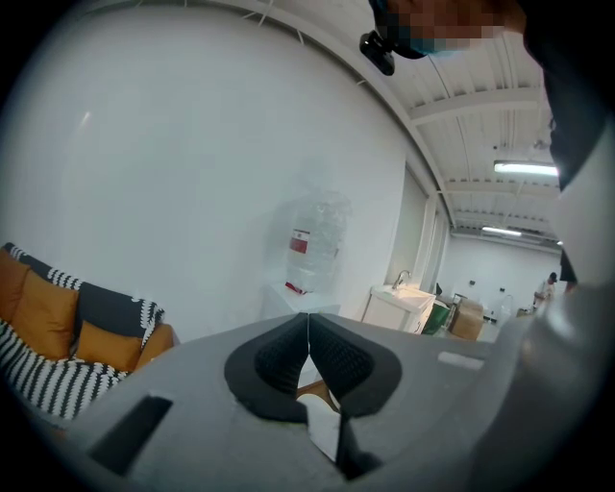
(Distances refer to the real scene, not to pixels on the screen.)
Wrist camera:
The straight-line distance between the point at 237,122 and the point at 335,286 is 1.210m.
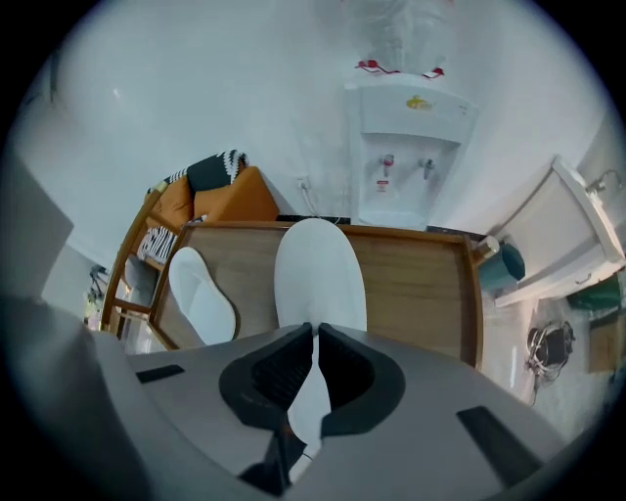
The straight-line distance between the point at 384,221 and the point at 202,246 is 0.543m.
